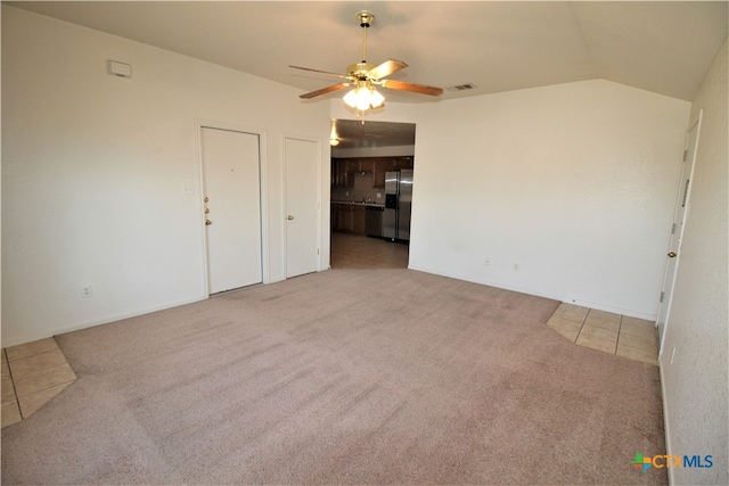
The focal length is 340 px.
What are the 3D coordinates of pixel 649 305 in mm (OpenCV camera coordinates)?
(3140, 690, 3748)

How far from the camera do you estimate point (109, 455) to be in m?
1.79

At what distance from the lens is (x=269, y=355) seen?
2.82 m

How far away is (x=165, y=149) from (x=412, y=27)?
2717 mm

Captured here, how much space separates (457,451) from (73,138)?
386 centimetres

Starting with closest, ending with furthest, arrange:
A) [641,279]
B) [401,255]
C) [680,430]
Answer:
[680,430], [641,279], [401,255]

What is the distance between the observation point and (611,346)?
3.12 m

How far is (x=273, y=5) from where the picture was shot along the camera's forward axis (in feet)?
7.97

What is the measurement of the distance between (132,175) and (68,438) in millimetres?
2382

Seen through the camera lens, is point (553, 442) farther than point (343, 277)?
No

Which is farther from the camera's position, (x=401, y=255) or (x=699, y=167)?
(x=401, y=255)

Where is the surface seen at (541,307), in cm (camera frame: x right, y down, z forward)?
(211, 77, 406)

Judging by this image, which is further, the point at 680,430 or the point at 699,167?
the point at 699,167

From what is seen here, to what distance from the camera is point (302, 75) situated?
4031 millimetres

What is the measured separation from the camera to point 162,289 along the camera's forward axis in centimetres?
374

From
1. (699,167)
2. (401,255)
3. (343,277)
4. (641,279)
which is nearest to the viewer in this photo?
(699,167)

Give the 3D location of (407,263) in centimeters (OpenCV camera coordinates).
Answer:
(77, 37, 617)

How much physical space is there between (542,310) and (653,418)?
1.88m

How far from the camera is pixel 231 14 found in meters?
2.60

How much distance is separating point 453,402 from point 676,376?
133 cm

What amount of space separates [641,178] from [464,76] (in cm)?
221

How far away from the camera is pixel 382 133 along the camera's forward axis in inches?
271

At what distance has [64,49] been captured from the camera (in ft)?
9.43
